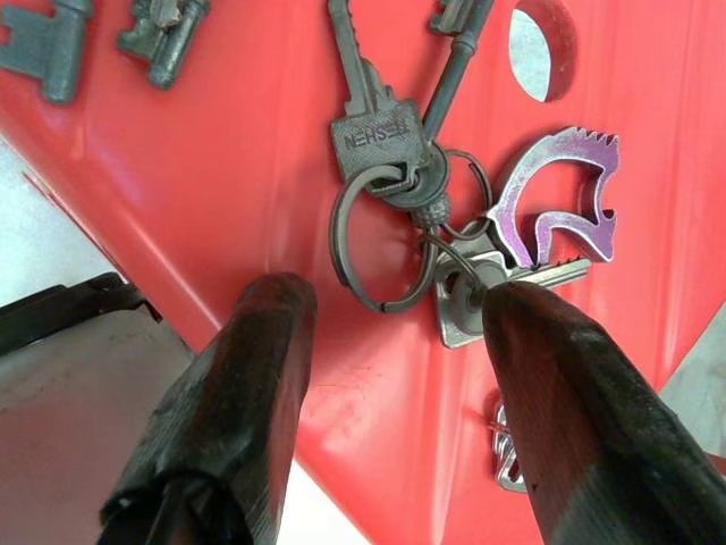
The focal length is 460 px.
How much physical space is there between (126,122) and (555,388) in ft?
0.303

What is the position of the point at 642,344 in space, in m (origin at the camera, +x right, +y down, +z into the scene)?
(0.101, 0.027, 0.165)

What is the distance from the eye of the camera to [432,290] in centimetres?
12.1

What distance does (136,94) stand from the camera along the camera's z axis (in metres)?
0.092

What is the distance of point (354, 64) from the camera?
10.5 centimetres

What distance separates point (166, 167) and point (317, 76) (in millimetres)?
41

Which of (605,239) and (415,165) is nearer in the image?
(415,165)

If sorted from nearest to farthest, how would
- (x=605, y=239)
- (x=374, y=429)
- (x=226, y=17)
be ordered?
(x=226, y=17)
(x=374, y=429)
(x=605, y=239)

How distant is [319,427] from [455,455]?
0.042 m

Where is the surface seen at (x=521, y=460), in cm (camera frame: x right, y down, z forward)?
(2.9, 3.5, 8.4)

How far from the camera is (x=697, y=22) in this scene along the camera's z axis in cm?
16.4

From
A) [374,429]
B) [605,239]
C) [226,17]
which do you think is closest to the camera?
[226,17]

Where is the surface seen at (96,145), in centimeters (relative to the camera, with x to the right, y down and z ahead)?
(-5.2, -2.4, 9.0)

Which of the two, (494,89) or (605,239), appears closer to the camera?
(494,89)

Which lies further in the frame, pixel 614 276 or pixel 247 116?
pixel 614 276

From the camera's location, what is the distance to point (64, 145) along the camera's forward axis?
3.44 inches

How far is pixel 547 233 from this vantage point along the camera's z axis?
13.5cm

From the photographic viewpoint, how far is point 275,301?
90mm

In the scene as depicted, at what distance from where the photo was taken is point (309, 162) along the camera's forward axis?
0.108 m

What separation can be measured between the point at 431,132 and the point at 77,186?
0.255 feet

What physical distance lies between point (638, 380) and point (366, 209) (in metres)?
0.069

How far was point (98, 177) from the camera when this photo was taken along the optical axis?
0.090 meters
